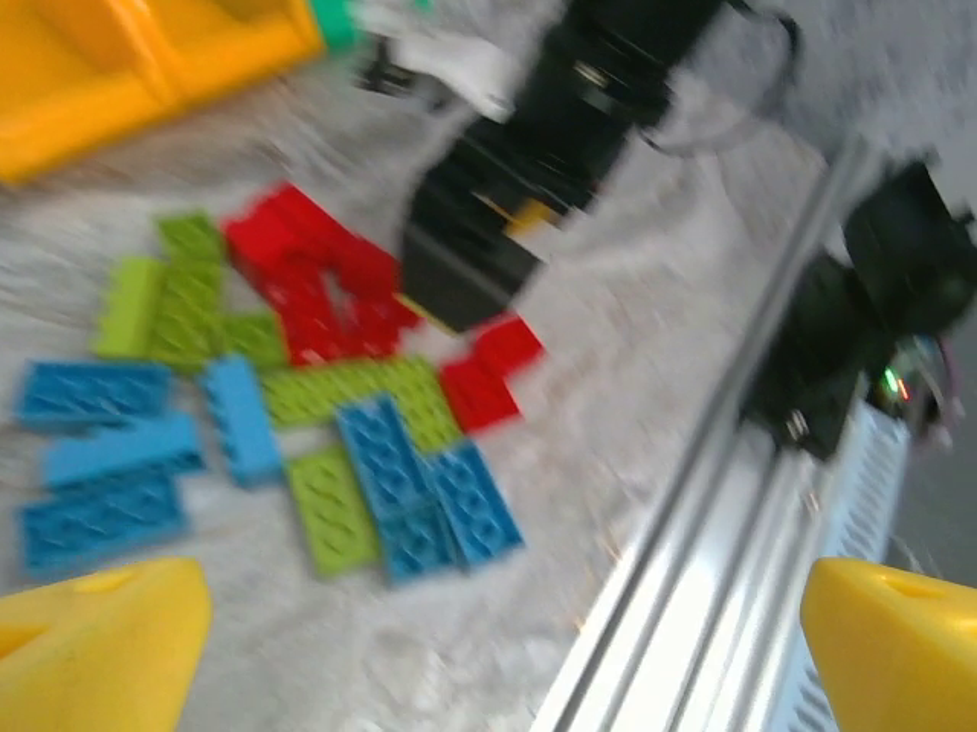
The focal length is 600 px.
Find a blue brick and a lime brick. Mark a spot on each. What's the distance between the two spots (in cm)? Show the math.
Blue brick: at (235, 403), depth ≈ 29.8 cm
Lime brick: at (341, 532), depth ≈ 30.0 cm
Difference in the image plane ≈ 8.3 cm
Depth difference = 30.0 - 29.8 = 0.2 cm
Straight-line distance = √(difference in the image plane² + depth difference²) = √(8.3² + 0.2²) = 8.3 cm
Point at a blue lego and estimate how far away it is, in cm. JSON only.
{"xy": [66, 395], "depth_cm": 29.0}
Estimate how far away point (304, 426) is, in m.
0.329
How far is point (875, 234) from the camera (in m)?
0.356
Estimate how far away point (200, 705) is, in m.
0.259
